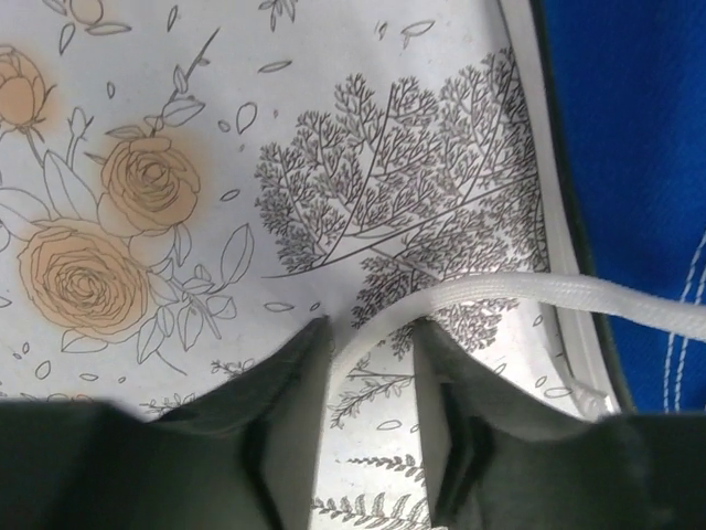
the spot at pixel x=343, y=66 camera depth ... 12.0 cm
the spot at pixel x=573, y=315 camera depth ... 12.5 cm
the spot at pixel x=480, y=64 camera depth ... 11.8 cm
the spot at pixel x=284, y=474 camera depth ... 8.6 cm
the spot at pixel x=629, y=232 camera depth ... 9.2 cm
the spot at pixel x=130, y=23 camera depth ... 11.9 cm
